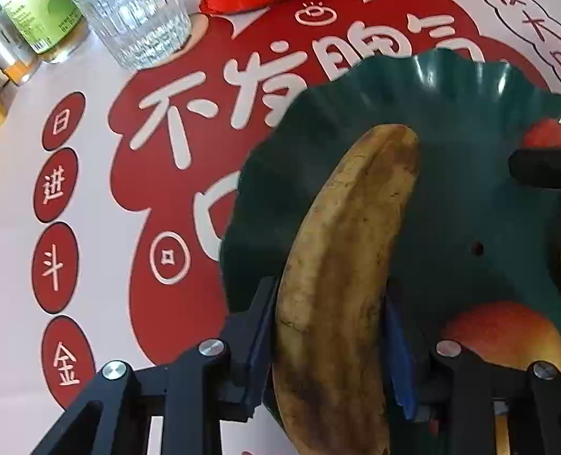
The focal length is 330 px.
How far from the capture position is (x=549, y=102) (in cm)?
14.1

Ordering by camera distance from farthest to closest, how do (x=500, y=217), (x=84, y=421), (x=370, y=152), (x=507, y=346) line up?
(x=500, y=217) → (x=370, y=152) → (x=507, y=346) → (x=84, y=421)

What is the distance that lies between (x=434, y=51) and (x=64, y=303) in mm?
279

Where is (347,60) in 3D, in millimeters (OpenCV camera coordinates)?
(44, -115, 201)

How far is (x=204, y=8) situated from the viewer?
24.6 cm

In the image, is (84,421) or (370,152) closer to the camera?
(84,421)

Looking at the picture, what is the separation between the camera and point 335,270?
9.9cm

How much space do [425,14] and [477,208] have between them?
0.18 metres

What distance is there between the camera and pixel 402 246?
0.485ft

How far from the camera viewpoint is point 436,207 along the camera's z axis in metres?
0.15

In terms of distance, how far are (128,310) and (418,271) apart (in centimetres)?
15.5

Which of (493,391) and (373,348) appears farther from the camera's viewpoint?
(373,348)

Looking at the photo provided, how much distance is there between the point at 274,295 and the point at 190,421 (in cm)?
5.6

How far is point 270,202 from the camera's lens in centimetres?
15.1

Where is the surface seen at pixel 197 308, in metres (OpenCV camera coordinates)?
(-0.043, 0.042, 0.163)

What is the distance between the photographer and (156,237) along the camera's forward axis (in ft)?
0.59

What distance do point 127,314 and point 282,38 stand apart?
0.706ft

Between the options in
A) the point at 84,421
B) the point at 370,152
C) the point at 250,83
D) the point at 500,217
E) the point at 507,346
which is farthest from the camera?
the point at 250,83

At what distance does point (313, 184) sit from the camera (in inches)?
6.10

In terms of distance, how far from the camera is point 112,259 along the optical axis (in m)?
0.18

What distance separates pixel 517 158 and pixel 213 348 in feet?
0.48

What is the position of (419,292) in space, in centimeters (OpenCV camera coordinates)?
(6.3, 3.1, 14.0)

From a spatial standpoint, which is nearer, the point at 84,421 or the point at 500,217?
the point at 84,421
